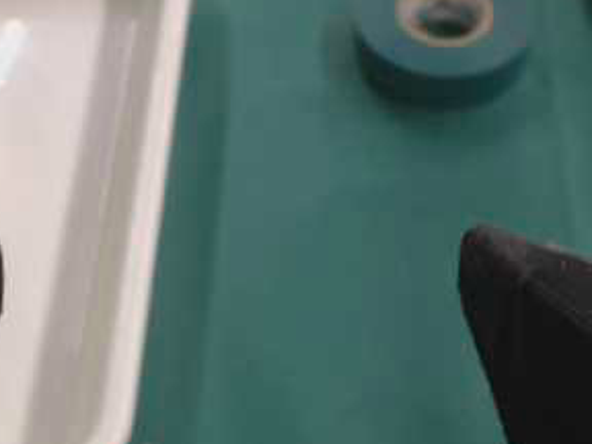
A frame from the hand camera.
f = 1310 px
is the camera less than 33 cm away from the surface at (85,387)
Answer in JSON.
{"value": false}

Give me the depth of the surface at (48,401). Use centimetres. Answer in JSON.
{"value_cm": 43.9}

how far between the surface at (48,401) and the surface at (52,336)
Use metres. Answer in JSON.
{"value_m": 0.026}

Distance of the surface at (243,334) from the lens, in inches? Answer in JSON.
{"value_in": 17.9}

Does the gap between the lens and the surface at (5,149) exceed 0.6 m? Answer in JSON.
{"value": false}

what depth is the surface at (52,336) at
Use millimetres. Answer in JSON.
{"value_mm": 455}

